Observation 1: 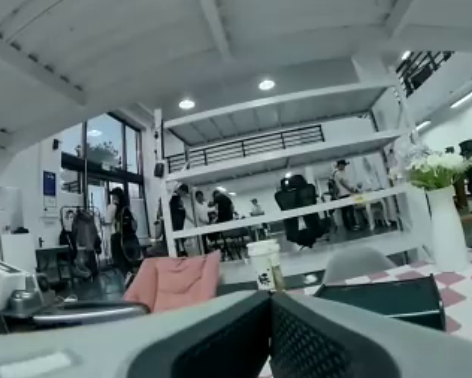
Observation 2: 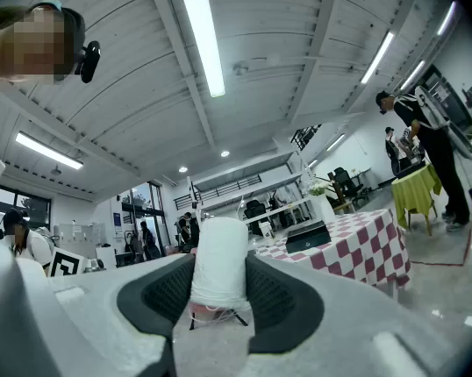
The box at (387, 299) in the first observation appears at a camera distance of 0.33 metres.
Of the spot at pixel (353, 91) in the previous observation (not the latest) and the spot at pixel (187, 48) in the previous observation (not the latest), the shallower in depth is the spot at pixel (353, 91) in the previous observation (not the latest).
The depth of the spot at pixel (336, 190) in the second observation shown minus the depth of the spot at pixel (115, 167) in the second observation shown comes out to 2.26 metres.
